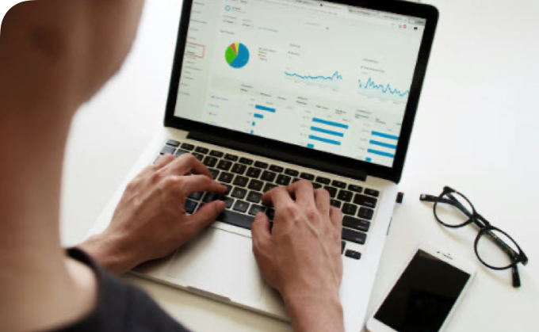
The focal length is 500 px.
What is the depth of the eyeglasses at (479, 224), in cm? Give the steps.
Opposite edges: (420, 194), (520, 283)
True size ≈ 21.8 cm
Size in pixels = √((520 − 420)² + (283 − 194)²) = 134 px
Distance = focal length × true size / size in pixels = 500 × 21.8 / 134 = 81.3 cm
